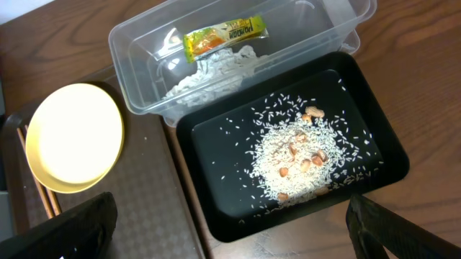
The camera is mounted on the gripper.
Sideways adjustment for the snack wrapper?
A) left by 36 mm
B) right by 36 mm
A

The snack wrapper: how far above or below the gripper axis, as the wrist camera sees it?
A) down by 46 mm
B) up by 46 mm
B

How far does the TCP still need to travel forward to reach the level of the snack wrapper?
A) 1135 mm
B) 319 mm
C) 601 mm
B

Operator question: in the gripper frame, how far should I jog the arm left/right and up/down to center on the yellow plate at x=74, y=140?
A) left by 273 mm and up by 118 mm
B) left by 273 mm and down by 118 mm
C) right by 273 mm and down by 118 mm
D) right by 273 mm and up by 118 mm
B

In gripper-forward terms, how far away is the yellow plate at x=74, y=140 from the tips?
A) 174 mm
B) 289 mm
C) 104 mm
B

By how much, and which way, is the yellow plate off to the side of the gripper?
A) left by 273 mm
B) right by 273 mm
A

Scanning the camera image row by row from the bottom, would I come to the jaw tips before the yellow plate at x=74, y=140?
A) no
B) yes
B

